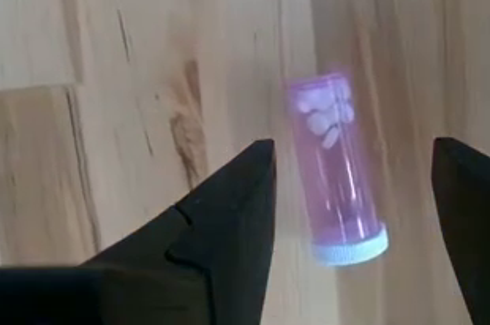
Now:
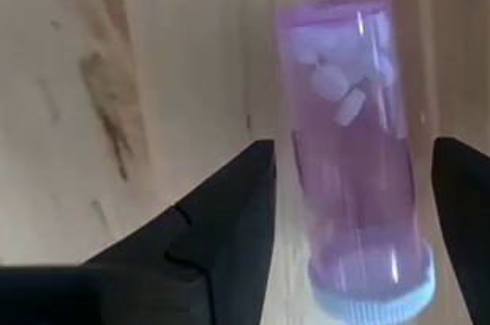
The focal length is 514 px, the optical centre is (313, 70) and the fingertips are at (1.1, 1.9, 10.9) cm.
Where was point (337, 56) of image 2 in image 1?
[321, 106]
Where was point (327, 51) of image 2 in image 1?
[316, 103]
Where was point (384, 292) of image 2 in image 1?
[356, 241]
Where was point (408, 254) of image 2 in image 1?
[372, 215]
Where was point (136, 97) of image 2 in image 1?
[203, 139]
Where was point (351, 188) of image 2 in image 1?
[334, 184]
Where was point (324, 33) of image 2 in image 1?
[313, 92]
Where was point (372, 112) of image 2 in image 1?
[344, 138]
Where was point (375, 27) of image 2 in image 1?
[340, 86]
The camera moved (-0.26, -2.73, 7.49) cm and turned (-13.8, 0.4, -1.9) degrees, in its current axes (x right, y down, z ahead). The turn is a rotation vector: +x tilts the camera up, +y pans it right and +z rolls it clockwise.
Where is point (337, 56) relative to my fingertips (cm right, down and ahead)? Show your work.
Match in image 1: (321, 106)
Lens distortion: small
Corrected for the turn = (321, 106) rotated by (13.8, -0.4, 1.9) degrees = (318, -19)
Disparity in y = -19 - 56 = -75 px
Pixels from centre = -19 - 70 = -89 px
Depth = (focal length · move down - pixels from centre · move ahead) / disparity = (514 · (-2.73) - (-89) · 7.49) / (-75) = (-1403.22 - (-666.61)) / (-75) = -736.61 / (-75) = 9.8 cm
Right of the camera = (x - centre x) · depth / focal length = (337 - 313) · 9.8 / 514 = 0.5 cm
Down from the camera = (y - centre y) · depth / focal length = (56 - 70) · 9.8 / 514 = -0.3 cm
Offset = (right, down, depth) - fingertips = (0.5, -0.3, 9.8) - (1.1, 1.9, 10.9) = (-0.6, -2.2, -1.1) cm
Between the fingers? no
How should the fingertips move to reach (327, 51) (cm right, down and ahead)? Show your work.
Match in image 1: (316, 103)
Lens distortion: small
Corrected for the turn = (316, 103) rotated by (13.8, -0.4, 1.9) degrees = (313, -22)
Disparity in y = -22 - 51 = -73 px
Pixels from centre = -22 - 70 = -92 px
Depth = (focal length · move down - pixels from centre · move ahead) / disparity = (514 · (-2.73) - (-92) · 7.49) / (-73) = (-1403.22 - (-689.08)) / (-73) = -714.14 / (-73) = 9.8 cm
Right of the camera = (x - centre x) · depth / focal length = (327 - 313) · 9.8 / 514 = 0.3 cm
Down from the camera = (y - centre y) · depth / focal length = (51 - 70) · 9.8 / 514 = -0.4 cm
Offset = (right, down, depth) - fingertips = (0.3, -0.4, 9.8) - (1.1, 1.9, 10.9) = (-0.8, -2.3, -1.1) cm
Between the fingers? no
